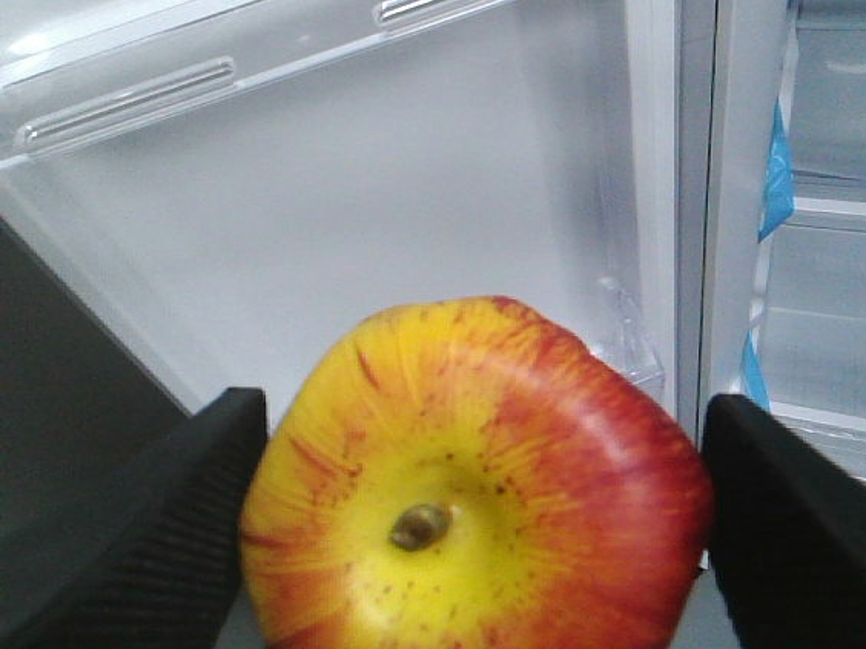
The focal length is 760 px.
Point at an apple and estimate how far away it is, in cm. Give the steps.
Position in the image: (469, 487)
Edges: (257, 473), (705, 473)
Size in pixels = 705 - 257 = 448 px
Actual size ~ 6.1 cm
Depth = focal length * actual size / size in pixels = 760 * 6.1 / 448 = 10.3 cm
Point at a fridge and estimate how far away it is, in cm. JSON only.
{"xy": [687, 134], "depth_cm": 46.8}
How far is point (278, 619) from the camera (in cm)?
9.7
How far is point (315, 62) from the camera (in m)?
0.281
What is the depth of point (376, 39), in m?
0.284
